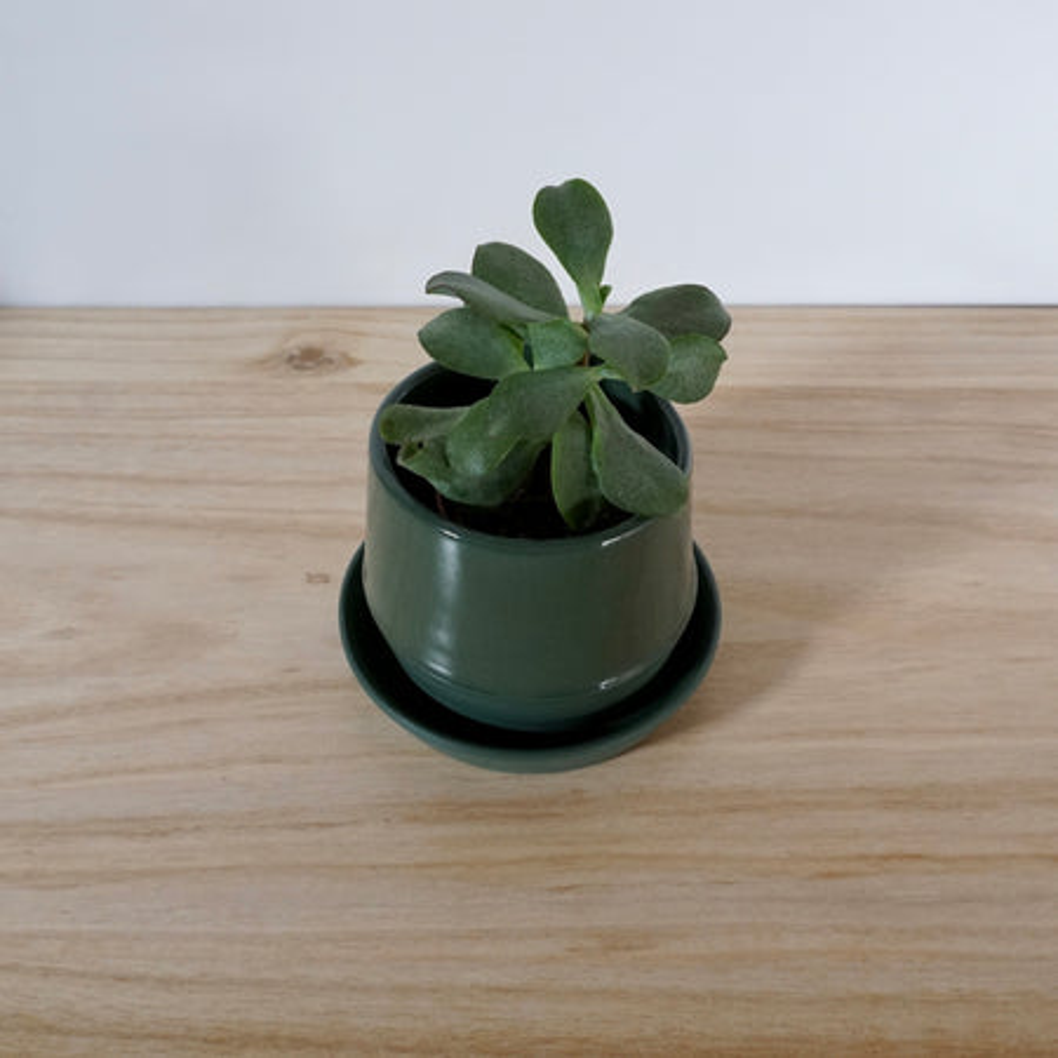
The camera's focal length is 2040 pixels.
How wide do my fingers need to spread to hold the succulent plant at (558, 372)? Tell me briefly. -> The succulent plant at (558, 372): about 9.4 cm.
Estimate the camera's range to the pot rim at (494, 539). Tell me briefly. -> Around 59.2 cm.
How broad is the saucer at (527, 744)? Answer in a sentence. -> I'd put it at 10.7 cm.
What's the grasp width for the ceramic planter at (527, 610)? Answer in a sentence. -> I'd put it at 11.9 cm.
